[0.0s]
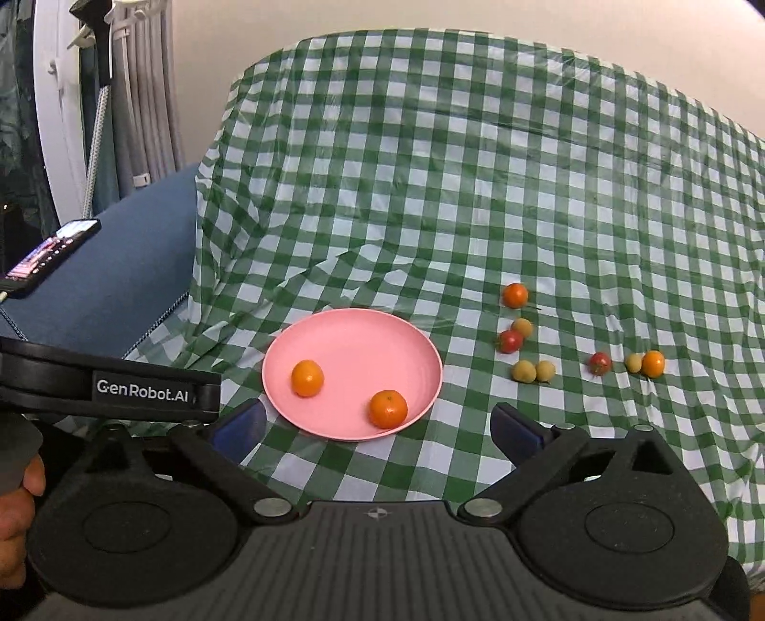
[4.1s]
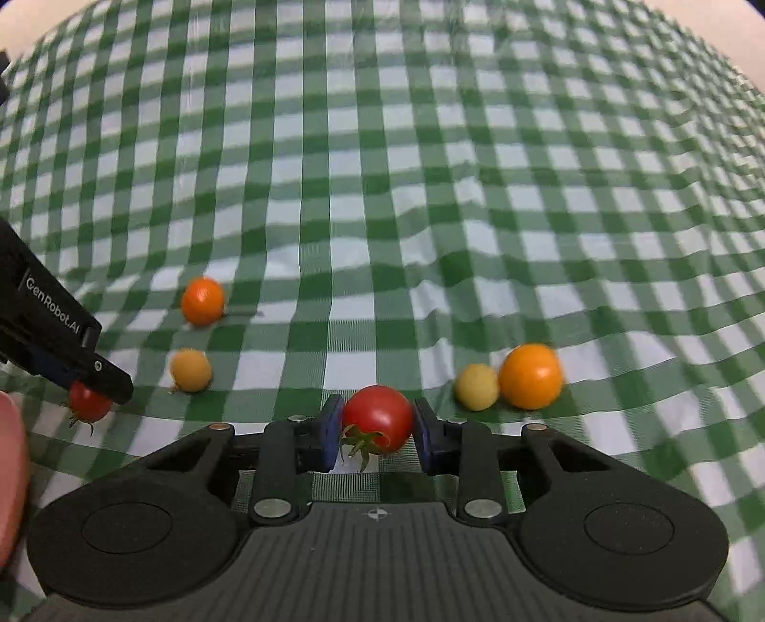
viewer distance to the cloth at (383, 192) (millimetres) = 329
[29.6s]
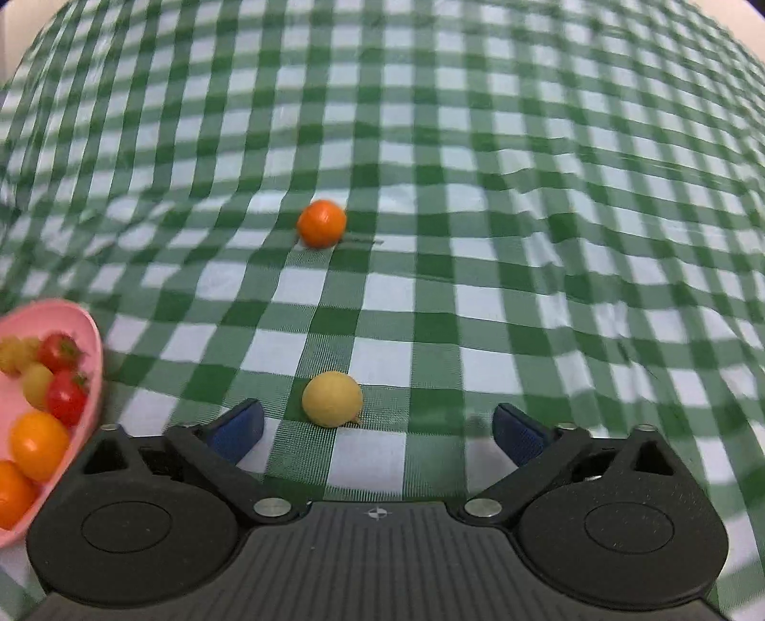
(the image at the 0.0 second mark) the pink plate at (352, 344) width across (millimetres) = 195
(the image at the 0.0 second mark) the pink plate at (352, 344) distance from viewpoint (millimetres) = 438
